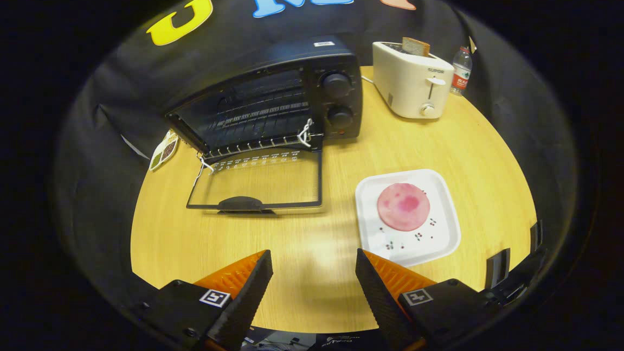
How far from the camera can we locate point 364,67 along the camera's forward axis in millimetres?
523

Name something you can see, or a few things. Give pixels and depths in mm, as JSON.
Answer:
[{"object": "tabletop", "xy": [312, 266], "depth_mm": 201}, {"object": "white tray", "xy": [443, 238], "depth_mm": 182}]

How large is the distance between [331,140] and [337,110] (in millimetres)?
98

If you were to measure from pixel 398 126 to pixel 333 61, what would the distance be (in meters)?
0.233

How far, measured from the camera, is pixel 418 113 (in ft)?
0.977

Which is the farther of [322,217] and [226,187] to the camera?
[226,187]

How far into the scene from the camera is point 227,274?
89 mm

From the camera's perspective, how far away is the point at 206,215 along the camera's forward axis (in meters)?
0.280

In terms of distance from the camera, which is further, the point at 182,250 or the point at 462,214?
the point at 182,250

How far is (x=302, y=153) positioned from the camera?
0.326 m

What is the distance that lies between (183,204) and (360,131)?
17.07 inches

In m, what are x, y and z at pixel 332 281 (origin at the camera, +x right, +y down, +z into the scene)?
(0.025, 0.153, 0.180)

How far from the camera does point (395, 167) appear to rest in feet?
0.889

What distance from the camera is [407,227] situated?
0.205 m

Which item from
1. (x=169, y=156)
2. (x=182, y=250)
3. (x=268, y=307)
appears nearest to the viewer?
(x=268, y=307)

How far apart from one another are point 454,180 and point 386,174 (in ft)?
0.445

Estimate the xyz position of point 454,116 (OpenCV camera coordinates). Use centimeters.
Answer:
(38.4, -19.0, 32.8)

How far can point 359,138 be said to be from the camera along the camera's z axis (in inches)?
13.09
